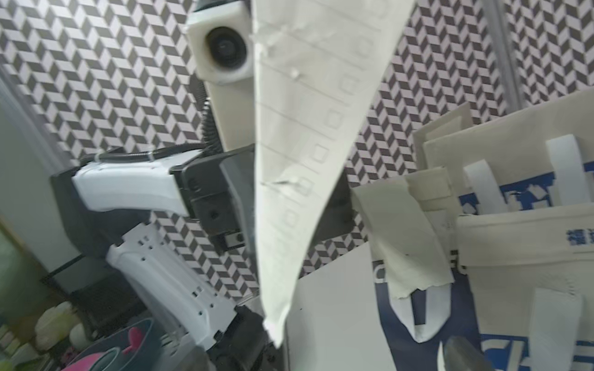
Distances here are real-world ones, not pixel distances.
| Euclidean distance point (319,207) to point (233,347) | 43 centimeters |
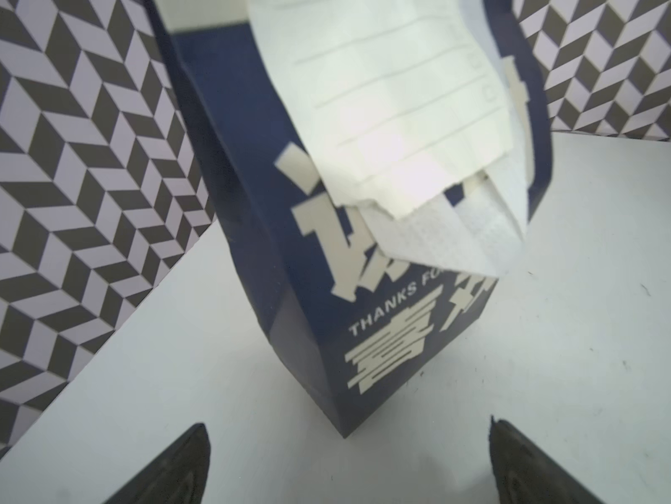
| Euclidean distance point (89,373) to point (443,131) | 28 centimeters |
